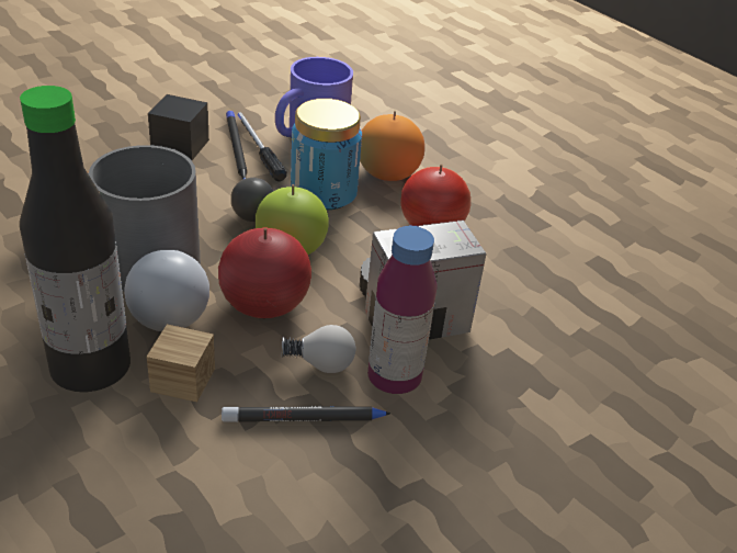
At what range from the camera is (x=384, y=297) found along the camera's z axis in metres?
0.641

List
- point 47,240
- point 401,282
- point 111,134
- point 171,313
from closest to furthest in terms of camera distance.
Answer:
1. point 47,240
2. point 401,282
3. point 171,313
4. point 111,134

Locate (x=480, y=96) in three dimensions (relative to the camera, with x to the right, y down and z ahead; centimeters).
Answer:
(14.5, -23.2, 111.5)

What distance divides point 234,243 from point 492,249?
26.8 cm

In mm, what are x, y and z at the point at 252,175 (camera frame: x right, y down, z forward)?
(-121, -107, 925)

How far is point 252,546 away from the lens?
22.70 inches

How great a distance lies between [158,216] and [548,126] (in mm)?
543

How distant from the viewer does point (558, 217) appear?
0.909 meters

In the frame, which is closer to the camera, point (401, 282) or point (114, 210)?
point (401, 282)

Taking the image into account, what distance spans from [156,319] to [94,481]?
138mm

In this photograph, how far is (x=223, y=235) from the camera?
839mm

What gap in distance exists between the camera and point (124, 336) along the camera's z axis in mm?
672

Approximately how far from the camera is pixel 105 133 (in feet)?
3.168

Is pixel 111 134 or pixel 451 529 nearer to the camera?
pixel 451 529

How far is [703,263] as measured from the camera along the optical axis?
0.866 metres

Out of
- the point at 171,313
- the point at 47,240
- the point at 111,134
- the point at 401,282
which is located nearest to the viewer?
the point at 47,240

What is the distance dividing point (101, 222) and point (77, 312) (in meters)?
0.070

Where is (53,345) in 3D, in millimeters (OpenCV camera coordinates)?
(-228, 50, 646)

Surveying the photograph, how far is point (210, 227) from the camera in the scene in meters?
0.846

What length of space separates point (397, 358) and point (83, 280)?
0.233 m

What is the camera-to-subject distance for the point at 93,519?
0.585m

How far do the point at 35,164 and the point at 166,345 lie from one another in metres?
0.168
